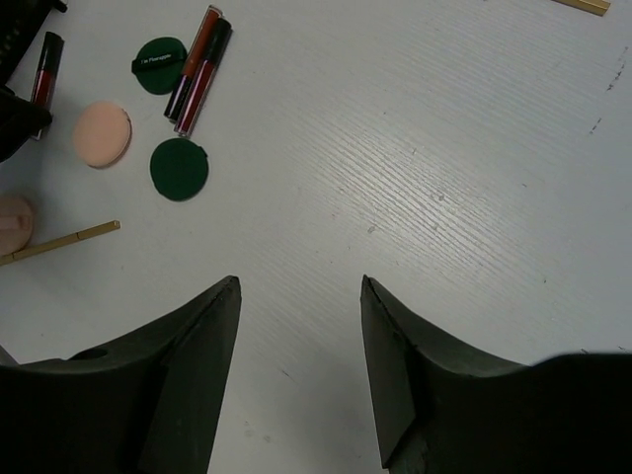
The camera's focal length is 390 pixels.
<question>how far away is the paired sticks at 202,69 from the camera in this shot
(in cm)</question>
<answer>~32.8 centimetres</answer>
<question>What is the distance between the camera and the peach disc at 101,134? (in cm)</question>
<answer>~34.9 centimetres</answer>
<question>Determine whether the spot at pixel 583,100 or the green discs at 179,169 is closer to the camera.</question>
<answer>The spot at pixel 583,100</answer>
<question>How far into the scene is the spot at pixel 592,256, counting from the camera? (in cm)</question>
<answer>~26.1 centimetres</answer>
